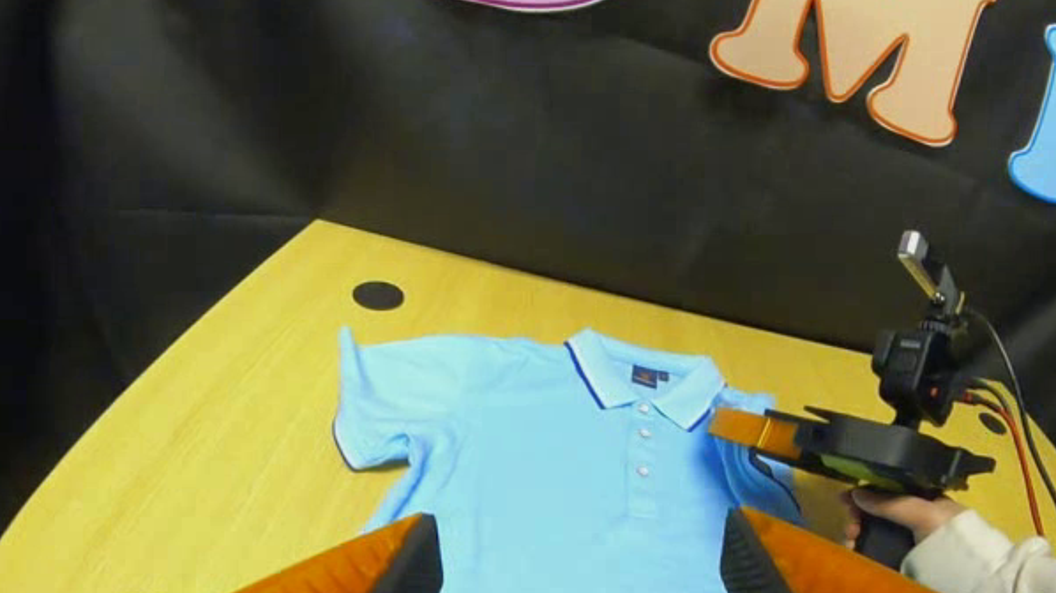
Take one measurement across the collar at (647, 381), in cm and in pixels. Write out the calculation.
Physical span ≈ 13.7 cm
Opposite edges: (576, 364), (715, 397)
Span in pixels = sqrt((715 - 576)^2 + (397 - 364)^2) = 143 px
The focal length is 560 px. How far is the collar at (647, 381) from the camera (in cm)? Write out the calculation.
Depth = focal length * physical span / span in pixels = 560 * 13.7 / 143 = 53.7 cm
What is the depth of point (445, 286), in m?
0.582
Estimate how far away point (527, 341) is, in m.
0.530
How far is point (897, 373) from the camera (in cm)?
29.8
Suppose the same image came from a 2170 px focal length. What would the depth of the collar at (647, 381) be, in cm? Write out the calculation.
Depth = focal length * physical span / span in pixels = 2170 * 13.7 / 143 = 207.9 cm
